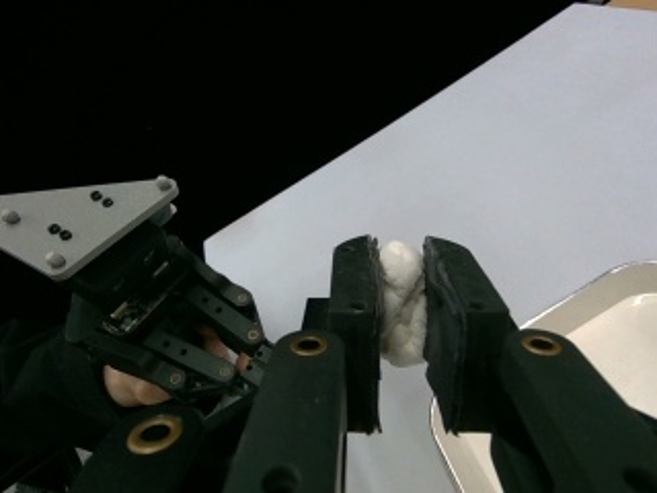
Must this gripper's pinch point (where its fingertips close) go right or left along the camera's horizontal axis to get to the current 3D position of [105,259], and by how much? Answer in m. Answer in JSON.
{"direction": "left", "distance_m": 0.111}

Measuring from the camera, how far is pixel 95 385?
0.284 meters

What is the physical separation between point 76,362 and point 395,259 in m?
0.263

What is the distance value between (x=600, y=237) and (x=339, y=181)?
0.271m

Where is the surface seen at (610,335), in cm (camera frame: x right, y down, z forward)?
(14.4, 4.6, 21.7)

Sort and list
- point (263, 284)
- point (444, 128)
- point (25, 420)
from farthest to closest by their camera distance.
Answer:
point (444, 128) > point (263, 284) > point (25, 420)

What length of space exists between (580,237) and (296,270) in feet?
0.757

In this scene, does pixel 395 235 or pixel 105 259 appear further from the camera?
pixel 395 235

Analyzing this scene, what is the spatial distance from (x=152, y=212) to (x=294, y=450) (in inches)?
6.49

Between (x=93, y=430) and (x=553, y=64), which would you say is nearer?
(x=93, y=430)

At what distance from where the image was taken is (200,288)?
0.771ft

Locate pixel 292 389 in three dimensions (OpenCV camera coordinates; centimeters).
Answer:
(-0.5, 2.0, 6.2)

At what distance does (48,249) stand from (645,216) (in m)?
0.309

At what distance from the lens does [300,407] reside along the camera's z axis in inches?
2.29

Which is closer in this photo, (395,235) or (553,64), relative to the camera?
(395,235)

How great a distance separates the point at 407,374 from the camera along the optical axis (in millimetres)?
267

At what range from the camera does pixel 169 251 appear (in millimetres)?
225

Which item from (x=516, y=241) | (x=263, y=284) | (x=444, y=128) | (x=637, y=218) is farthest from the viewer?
(x=444, y=128)

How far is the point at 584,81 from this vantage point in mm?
380

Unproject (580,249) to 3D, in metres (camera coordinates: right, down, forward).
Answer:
(0.154, 0.002, 0.263)

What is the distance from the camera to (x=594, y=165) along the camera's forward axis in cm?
30.4

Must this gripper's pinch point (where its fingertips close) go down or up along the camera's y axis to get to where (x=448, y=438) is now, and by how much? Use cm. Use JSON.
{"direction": "down", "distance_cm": 8.9}

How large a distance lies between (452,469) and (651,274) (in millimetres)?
139

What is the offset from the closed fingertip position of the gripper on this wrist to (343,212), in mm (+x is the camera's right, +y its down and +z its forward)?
(-1, -39, 319)

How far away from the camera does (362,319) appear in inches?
2.96

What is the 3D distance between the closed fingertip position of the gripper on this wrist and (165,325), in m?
0.155

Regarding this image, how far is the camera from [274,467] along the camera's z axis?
0.049 meters
